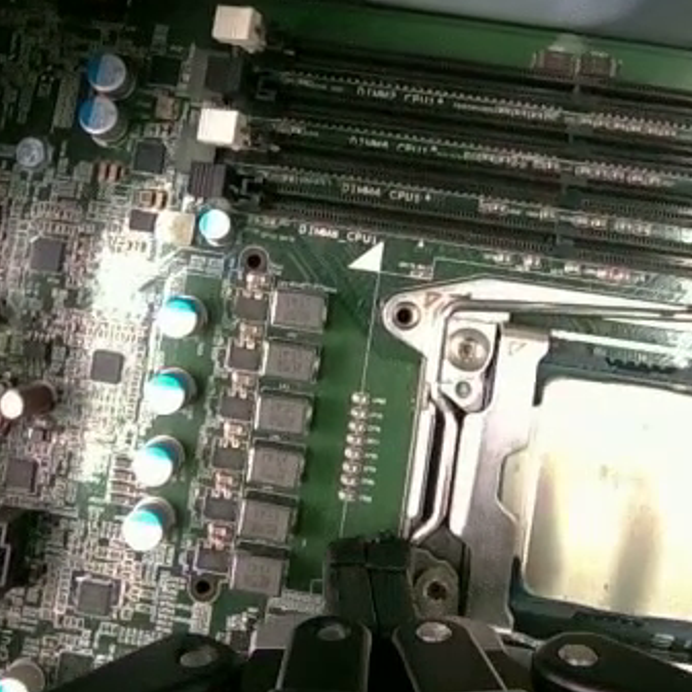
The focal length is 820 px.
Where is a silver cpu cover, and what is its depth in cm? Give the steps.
Location: (668, 489)
Endpoints: (617, 615), (654, 301)
Span in pixels = sqrt((654 - 617)**2 + (615 - 301)**2) = 316 px
Real span ~ 6.0 cm
Depth = focal length * real span / span in pixels = 820 * 6.0 / 316 = 15.6 cm
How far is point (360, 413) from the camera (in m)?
0.164
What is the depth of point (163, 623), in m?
0.162
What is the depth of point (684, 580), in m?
0.151
